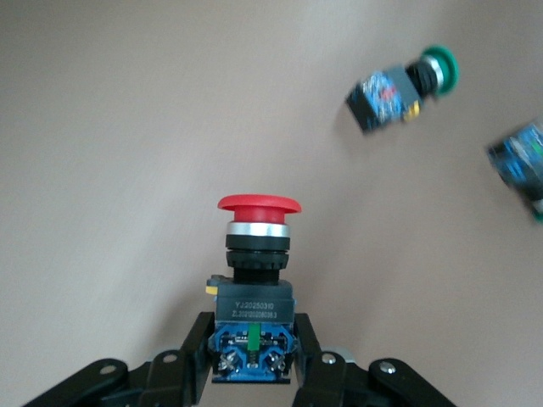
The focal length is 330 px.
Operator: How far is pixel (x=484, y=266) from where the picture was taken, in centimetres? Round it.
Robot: The camera is 27 centimetres from pixel (x=484, y=266).
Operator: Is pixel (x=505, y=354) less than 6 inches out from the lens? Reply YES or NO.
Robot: NO
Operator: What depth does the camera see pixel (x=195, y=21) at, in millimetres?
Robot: Roughly 246 millimetres from the viewpoint.
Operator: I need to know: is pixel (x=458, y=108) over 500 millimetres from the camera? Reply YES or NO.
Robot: NO
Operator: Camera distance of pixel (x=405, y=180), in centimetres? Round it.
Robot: Depth: 26 centimetres.
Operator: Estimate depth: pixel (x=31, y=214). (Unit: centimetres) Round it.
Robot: That's 21 centimetres.
